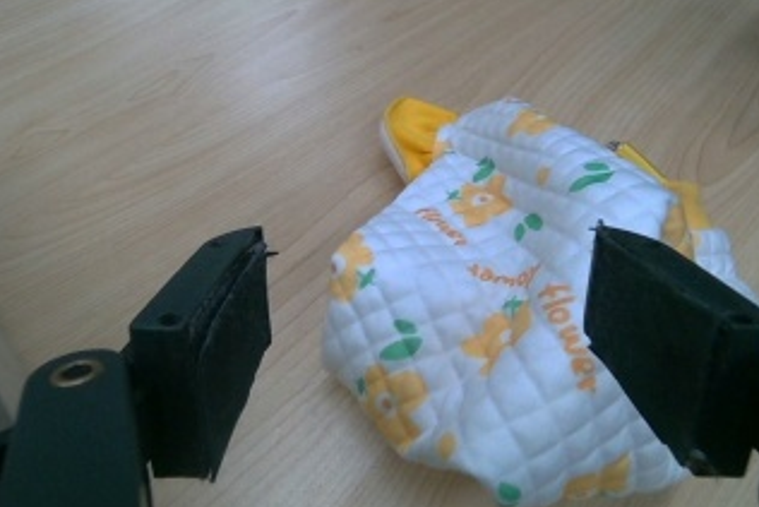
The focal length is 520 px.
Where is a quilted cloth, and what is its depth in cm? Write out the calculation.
Location: (488, 395)
Edge pixels: (454, 470), (618, 157)
Apparent size = √((618 − 454)² + (470 − 157)²) = 353 px
Real size ≈ 11.1 cm
Distance = focal length × real size ÷ apparent size = 520 × 11.1 ÷ 353 = 16.4 cm
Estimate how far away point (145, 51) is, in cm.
33.5
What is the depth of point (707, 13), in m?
0.37
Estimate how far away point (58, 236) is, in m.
0.25
